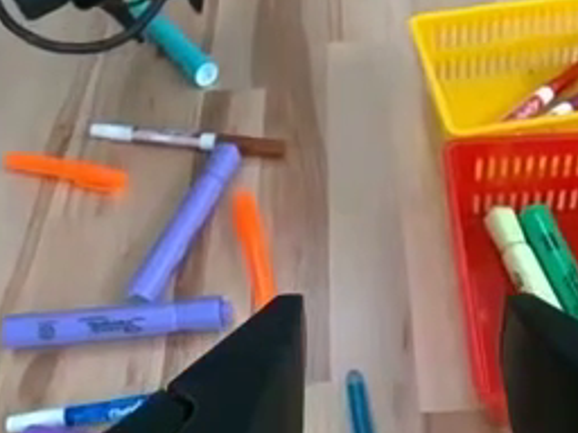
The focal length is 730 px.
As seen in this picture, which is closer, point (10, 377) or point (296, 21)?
point (10, 377)

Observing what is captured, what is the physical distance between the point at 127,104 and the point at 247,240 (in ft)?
0.534

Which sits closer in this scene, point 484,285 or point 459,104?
point 484,285

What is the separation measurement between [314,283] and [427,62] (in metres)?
0.151

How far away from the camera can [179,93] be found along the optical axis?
52.7 centimetres

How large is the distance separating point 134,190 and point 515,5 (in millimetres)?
275

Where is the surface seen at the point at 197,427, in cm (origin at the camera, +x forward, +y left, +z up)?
(6.7, 0.8, -1.9)

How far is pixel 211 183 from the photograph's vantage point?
451 millimetres

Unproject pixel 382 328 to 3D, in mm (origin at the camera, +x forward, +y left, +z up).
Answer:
(389, -51, -60)

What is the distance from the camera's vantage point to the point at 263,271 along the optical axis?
1.357 feet

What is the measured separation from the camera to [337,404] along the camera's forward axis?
365 millimetres

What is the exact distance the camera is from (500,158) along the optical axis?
0.394 meters

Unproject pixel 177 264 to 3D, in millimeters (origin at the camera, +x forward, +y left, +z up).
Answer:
(430, 64, -28)

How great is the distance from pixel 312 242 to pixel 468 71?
0.556ft

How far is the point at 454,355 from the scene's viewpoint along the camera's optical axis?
1.226 ft

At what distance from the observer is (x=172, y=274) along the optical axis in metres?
0.422

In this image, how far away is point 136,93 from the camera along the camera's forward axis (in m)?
0.534

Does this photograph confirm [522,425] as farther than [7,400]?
No

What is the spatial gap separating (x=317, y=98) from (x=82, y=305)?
211 millimetres

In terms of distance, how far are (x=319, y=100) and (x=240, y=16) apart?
121 mm

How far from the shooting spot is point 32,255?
448mm

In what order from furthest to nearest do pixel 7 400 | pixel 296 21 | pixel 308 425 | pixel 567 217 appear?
pixel 296 21 > pixel 567 217 > pixel 7 400 > pixel 308 425

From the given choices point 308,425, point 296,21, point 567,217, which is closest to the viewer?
point 308,425
